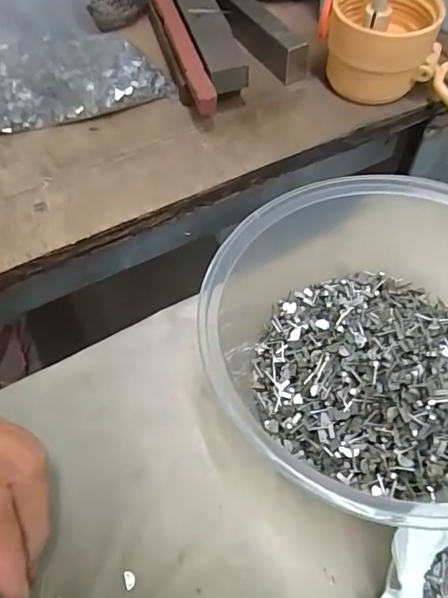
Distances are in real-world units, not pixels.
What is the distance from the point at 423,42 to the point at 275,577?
0.283m

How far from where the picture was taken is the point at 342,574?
0.619 ft

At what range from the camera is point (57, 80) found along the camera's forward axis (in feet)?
1.021

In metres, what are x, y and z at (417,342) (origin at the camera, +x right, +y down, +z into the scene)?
(0.084, 0.019, 0.208)

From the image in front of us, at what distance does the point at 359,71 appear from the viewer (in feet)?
0.949

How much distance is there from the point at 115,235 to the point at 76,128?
9.3cm

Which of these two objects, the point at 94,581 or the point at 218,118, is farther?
the point at 218,118

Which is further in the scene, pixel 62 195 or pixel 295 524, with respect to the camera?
pixel 62 195

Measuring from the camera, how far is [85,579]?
0.624 feet

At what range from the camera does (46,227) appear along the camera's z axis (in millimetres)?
265

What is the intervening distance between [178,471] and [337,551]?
7.3 centimetres

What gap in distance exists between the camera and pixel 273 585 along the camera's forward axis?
18.7 cm

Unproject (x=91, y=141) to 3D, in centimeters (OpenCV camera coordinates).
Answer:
(-8.5, -10.1, 30.4)

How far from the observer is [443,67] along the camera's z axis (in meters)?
0.298

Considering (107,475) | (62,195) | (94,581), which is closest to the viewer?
(94,581)

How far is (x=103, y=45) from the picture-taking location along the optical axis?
31.1 cm

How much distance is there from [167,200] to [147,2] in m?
0.200

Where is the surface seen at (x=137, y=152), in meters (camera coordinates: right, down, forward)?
(-0.054, -0.091, 0.297)

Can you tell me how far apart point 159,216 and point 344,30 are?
0.494 feet

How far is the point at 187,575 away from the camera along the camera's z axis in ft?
0.622

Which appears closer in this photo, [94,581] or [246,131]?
[94,581]

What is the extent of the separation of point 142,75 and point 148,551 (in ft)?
0.900

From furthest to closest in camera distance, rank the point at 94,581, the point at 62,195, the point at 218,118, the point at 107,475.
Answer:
the point at 218,118
the point at 62,195
the point at 107,475
the point at 94,581
